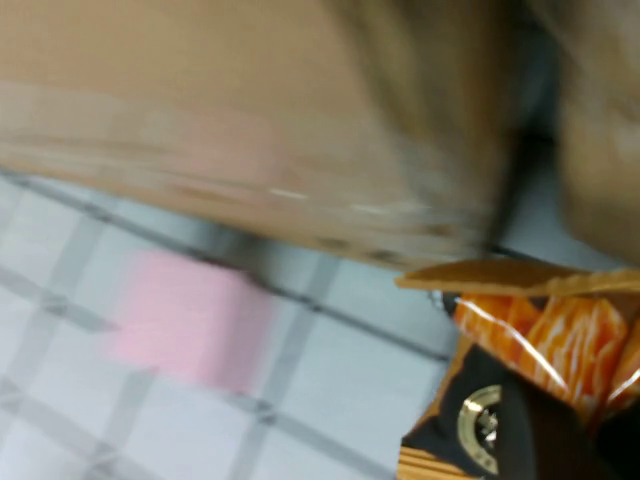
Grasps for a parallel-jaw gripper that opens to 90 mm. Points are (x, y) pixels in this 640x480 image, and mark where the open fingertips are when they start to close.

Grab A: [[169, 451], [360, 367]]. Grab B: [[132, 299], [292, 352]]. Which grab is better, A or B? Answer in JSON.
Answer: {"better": "B", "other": "slips"}

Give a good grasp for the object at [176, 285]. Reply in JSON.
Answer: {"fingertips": [[179, 233], [252, 429]]}

